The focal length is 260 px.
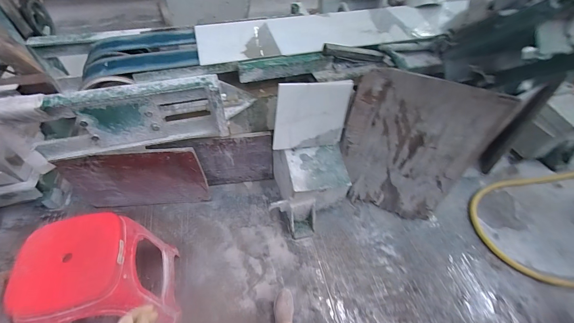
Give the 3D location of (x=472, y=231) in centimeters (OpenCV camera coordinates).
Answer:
(99.4, 37.7, 141.2)

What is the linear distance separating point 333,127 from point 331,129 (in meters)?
0.011

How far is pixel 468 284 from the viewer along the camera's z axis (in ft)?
4.094

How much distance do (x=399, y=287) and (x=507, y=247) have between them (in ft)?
2.139

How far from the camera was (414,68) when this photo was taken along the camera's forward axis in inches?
43.00

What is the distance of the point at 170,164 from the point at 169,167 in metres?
0.030

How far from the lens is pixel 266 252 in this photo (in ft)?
4.227

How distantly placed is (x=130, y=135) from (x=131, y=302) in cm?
58.5

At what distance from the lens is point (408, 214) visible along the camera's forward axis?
140.4 centimetres

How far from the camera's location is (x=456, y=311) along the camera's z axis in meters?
1.189

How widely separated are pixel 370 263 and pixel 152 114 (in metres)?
1.165

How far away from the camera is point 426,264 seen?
129.0 cm

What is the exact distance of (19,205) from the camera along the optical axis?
4.560 ft

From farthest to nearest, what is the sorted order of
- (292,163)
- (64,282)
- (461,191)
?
(461,191) → (292,163) → (64,282)

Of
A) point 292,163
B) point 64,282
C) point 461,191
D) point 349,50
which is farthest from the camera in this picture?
point 461,191

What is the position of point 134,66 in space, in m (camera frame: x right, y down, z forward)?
(-0.561, -0.350, 0.972)

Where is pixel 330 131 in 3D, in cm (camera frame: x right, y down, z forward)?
(19.7, -13.6, 118.1)

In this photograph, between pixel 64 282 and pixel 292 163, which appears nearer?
pixel 64 282

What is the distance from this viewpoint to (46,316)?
73.9 centimetres

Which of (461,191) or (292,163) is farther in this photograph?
(461,191)

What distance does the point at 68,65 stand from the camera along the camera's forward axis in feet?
5.470

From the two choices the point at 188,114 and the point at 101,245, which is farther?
the point at 188,114

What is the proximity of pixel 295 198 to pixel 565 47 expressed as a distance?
0.950m
